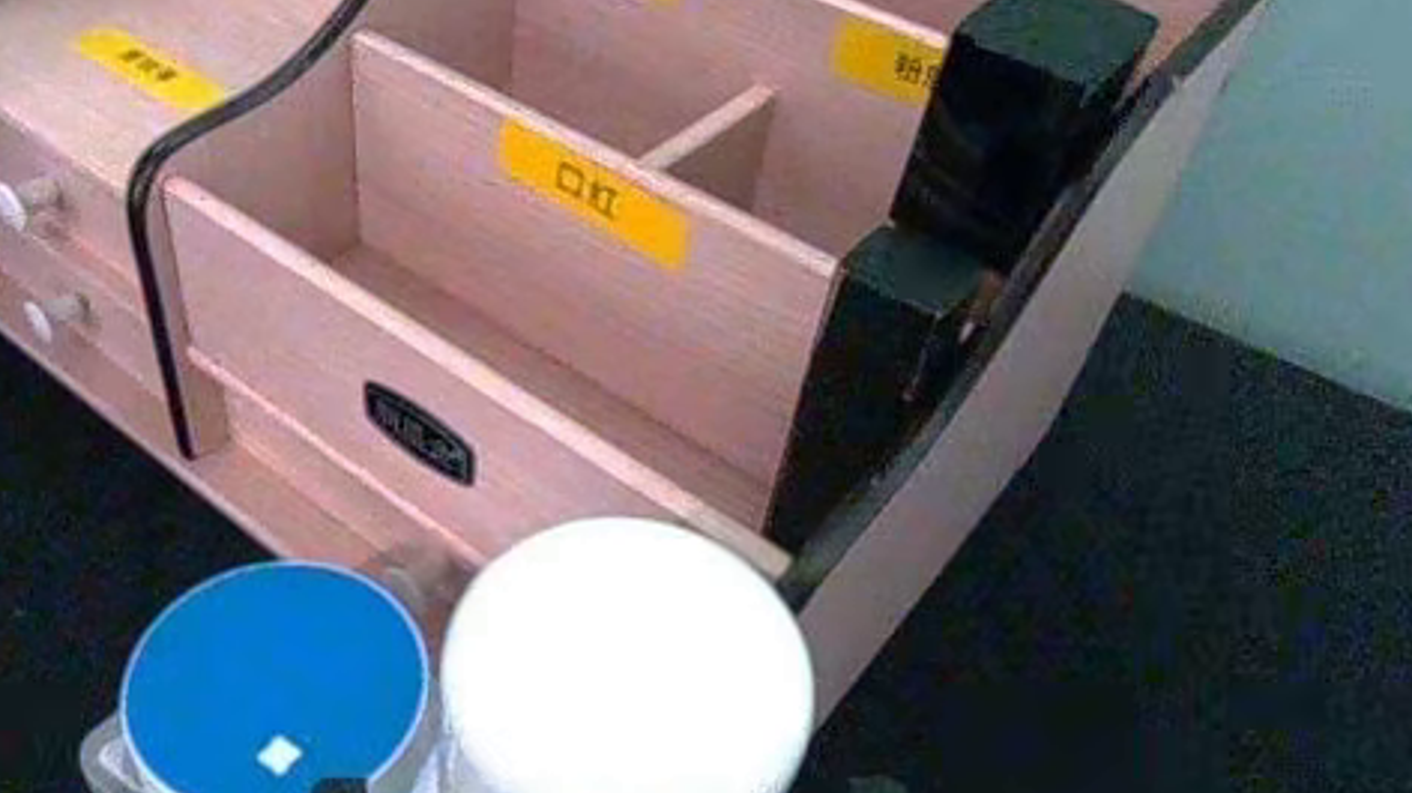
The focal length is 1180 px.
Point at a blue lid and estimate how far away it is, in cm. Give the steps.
Position in the image: (276, 680)
Opposite edges: (137, 751), (412, 619)
Span in pixels = sqrt((412 - 137)**2 + (751 - 619)**2) = 305 px
Actual span ~ 5.1 cm
Depth = focal length * actual span / span in pixels = 1180 * 5.1 / 305 = 19.7 cm
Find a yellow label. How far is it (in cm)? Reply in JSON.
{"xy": [563, 175], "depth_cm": 24.6}
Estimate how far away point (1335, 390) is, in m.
0.37
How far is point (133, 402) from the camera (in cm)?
31.9
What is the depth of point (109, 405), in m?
0.32
